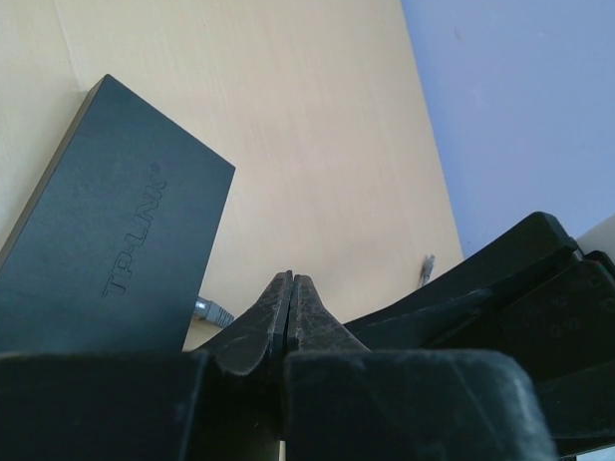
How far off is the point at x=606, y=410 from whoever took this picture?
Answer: 5.0 inches
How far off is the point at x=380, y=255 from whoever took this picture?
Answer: 18.6 inches
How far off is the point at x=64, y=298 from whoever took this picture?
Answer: 7.2 inches
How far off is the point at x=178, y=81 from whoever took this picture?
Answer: 11.4 inches
